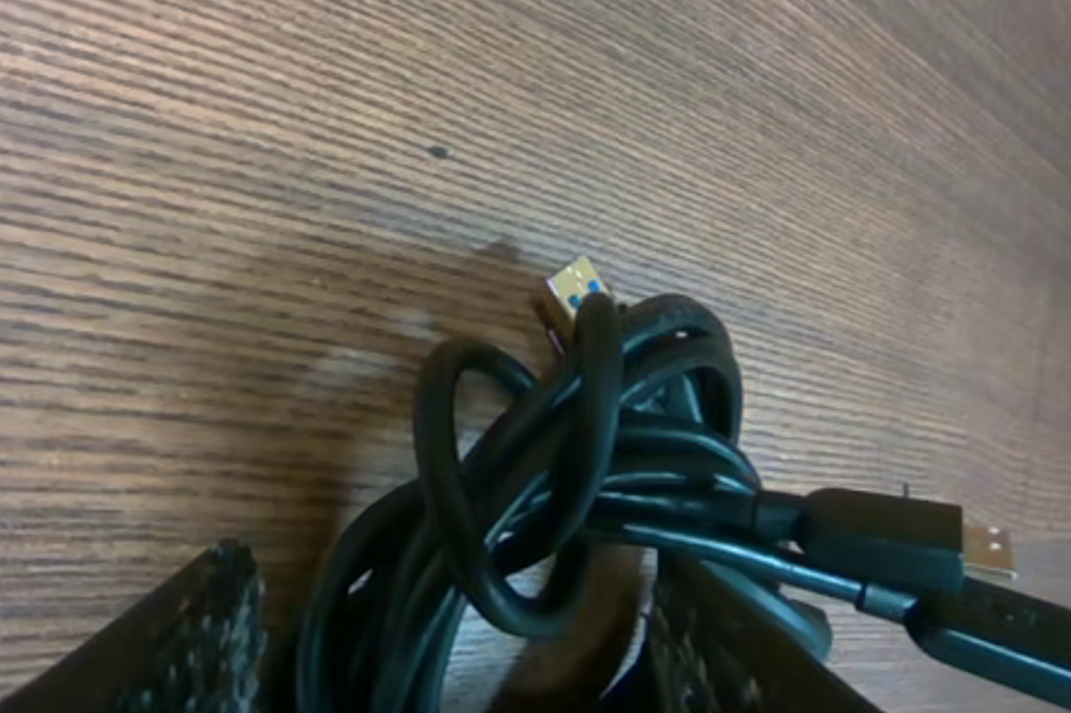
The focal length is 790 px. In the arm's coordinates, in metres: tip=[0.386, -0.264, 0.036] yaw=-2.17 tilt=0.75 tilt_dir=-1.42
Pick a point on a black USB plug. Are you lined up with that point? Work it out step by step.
Black USB plug: at (1004, 634)
Spot straight below the gripper: (354, 534)
Error right in the picture ≈ 0.076 m
Error up in the picture ≈ -0.012 m
Picture right, in the arm's axes = (cos(yaw), sin(yaw)) = (cos(-2.17), sin(-2.17)) = (-0.564, -0.826)
Picture up, in the arm's axes = (-sin(yaw), cos(yaw)) = (0.826, -0.564)
Move = error right * picture right + error up * picture up = 0.076 * (-0.564, -0.826) + (-0.012) * (0.826, -0.564) = (-0.053, -0.056) m
New position = tip + move = (0.386, -0.264) + (-0.053, -0.056) = (0.333, -0.320) m
Distance to move = sqrt((-0.053)^2 + (-0.056)^2) = 0.077 m
Lined up (within 0.02 m)? 0.077 >= 0.02, so no
